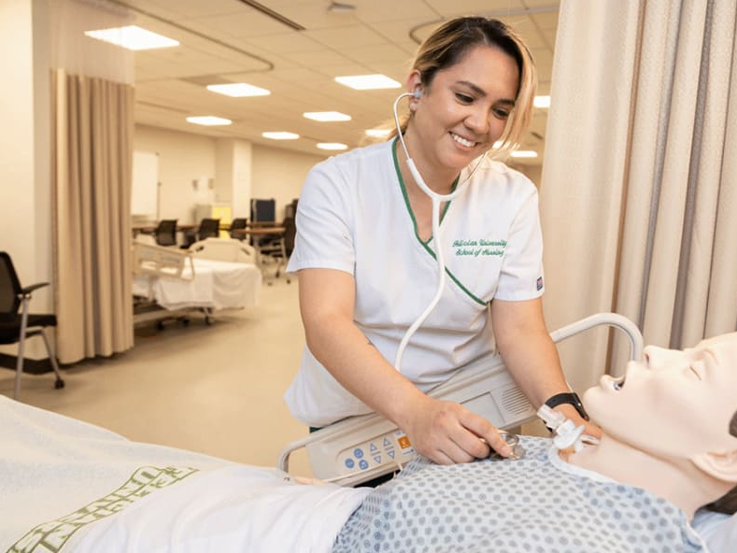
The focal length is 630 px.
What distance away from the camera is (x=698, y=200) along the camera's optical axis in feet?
4.78

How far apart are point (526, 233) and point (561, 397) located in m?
0.36

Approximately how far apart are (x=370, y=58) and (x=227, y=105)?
294 cm

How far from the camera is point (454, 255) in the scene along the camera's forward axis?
123cm

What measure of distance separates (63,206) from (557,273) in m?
3.01

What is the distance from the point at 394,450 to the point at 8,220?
3.32 m

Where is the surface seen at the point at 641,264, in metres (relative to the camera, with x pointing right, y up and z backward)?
(0.63, 0.03, -1.51)

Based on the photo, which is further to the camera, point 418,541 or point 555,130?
point 555,130

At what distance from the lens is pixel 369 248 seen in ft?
3.97

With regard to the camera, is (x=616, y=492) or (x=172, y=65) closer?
(x=616, y=492)

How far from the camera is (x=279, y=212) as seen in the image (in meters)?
13.8

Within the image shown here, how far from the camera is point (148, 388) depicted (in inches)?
141

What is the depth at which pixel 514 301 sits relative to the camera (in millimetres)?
1288

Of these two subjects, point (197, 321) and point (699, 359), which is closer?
point (699, 359)

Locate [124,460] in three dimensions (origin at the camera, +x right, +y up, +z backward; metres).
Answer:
(-0.49, -0.37, -1.26)

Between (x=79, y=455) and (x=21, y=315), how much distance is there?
2350 mm

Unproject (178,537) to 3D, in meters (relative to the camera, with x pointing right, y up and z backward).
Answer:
(-0.27, -0.37, -0.89)

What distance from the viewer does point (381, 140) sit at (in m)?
1.41

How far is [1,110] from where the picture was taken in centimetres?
356

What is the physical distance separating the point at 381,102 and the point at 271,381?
4.17 metres

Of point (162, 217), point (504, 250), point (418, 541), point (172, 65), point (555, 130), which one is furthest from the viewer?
point (162, 217)

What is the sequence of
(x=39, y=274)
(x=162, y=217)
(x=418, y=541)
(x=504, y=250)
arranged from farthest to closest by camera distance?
1. (x=162, y=217)
2. (x=39, y=274)
3. (x=504, y=250)
4. (x=418, y=541)

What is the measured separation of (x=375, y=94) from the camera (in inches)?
261
